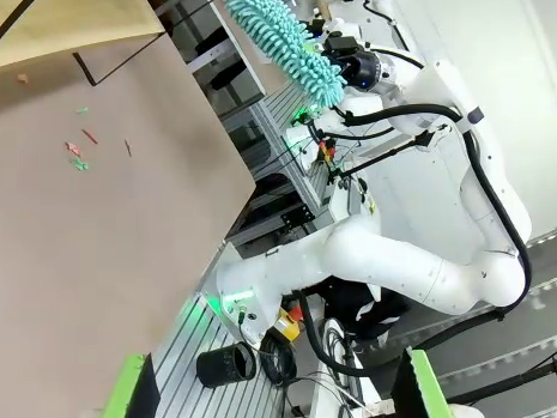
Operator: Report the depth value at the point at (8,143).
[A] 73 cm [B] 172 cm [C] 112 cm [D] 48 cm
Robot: D
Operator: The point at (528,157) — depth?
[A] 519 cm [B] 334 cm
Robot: B
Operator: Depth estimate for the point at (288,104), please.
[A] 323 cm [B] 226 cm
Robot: B
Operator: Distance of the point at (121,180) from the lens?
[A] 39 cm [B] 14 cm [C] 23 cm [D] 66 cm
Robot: D
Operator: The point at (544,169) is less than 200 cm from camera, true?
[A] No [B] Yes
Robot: A
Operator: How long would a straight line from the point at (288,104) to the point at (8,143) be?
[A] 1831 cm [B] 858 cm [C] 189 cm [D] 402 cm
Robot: C
